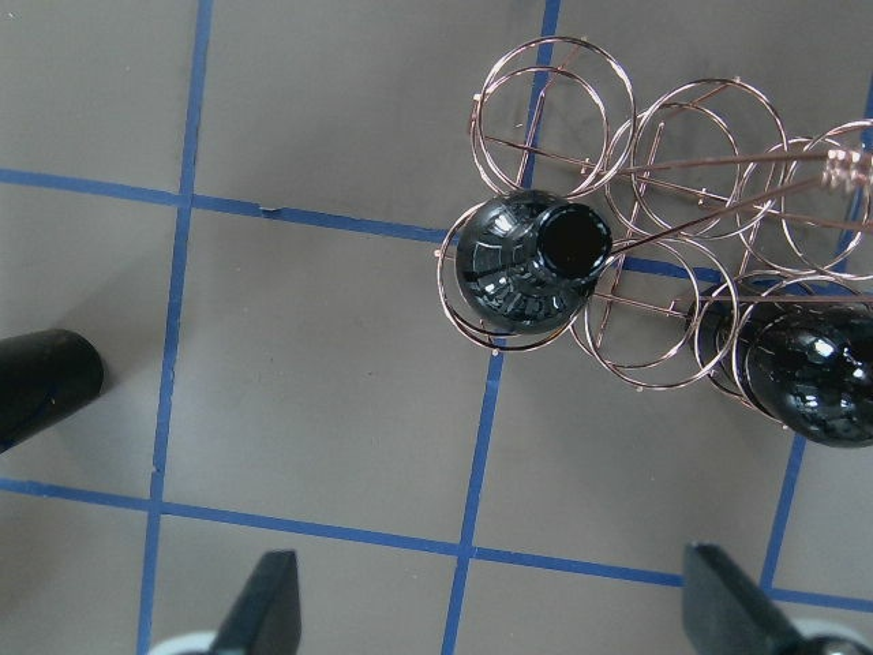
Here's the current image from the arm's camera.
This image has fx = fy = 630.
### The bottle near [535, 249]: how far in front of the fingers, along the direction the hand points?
5.9 cm

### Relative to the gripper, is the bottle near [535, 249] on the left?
no

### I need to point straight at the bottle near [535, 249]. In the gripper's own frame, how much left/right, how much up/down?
2.0 cm right, 8.0 cm up

